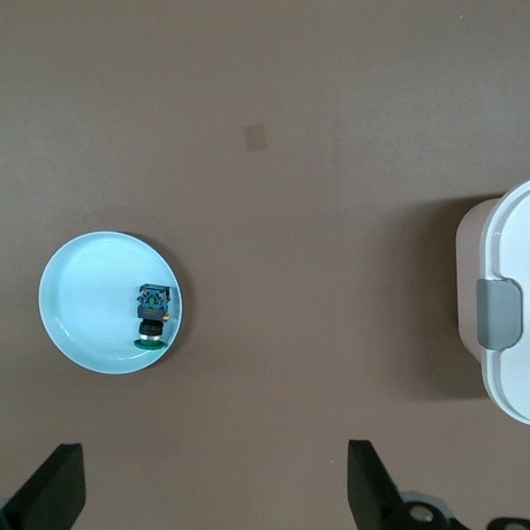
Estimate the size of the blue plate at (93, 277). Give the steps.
Actual size ≈ 18.4 cm
Edges: (39, 303), (181, 303)
Apparent size = 181 − 39 = 142 px
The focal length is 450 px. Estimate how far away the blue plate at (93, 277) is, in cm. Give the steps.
Distance = focal length × actual size ÷ apparent size = 450 × 18.4 ÷ 142 = 58.3 cm
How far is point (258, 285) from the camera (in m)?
0.56
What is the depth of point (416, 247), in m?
0.54
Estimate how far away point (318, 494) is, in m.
0.61
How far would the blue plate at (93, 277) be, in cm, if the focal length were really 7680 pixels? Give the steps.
Distance = focal length × actual size ÷ apparent size = 7680 × 18.4 ÷ 142 = 995.2 cm
